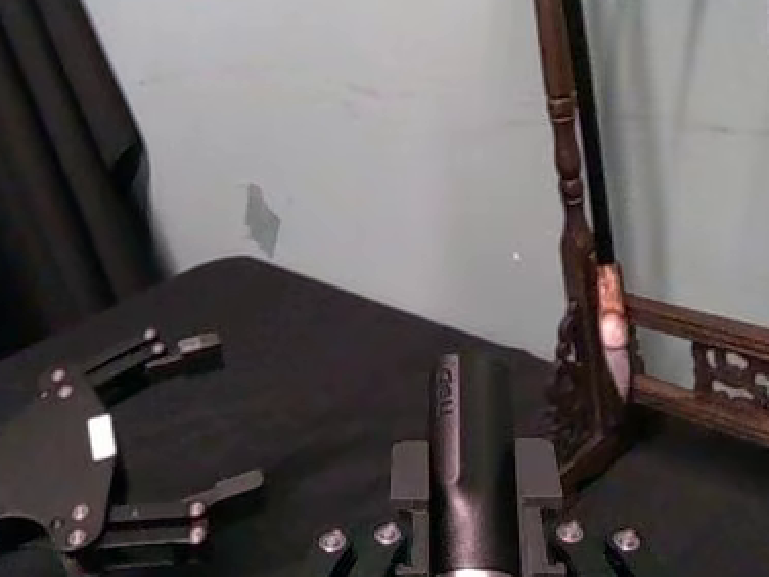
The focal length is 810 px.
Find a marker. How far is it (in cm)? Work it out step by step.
Pixel: (477, 481)
Endpoints: (430, 493), (516, 489)
Size in pixels = √((516 − 430)² + (493 − 489)²) = 86 px
True size ≈ 1.6 cm
Distance = focal length × true size / size in pixels = 810 × 1.6 / 86 = 15.1 cm
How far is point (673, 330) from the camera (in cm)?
36.8
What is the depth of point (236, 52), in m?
0.68
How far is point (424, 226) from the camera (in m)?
0.59
